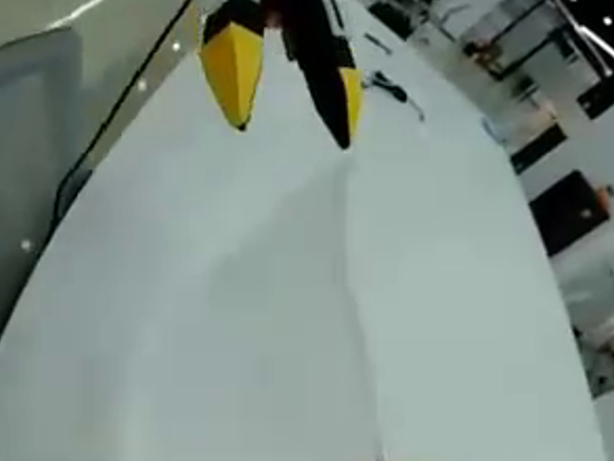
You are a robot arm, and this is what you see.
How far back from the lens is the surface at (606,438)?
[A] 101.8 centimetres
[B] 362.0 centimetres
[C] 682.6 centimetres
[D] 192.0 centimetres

[D] 192.0 centimetres

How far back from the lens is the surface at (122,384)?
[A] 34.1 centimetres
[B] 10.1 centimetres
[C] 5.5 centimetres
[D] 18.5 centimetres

[A] 34.1 centimetres

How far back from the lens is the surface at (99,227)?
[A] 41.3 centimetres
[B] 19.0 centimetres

[A] 41.3 centimetres

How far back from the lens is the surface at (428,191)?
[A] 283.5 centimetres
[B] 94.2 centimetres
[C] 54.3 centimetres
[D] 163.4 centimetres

[B] 94.2 centimetres

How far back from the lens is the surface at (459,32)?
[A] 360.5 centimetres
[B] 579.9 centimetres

[B] 579.9 centimetres

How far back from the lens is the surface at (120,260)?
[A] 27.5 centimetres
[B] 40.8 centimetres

[B] 40.8 centimetres

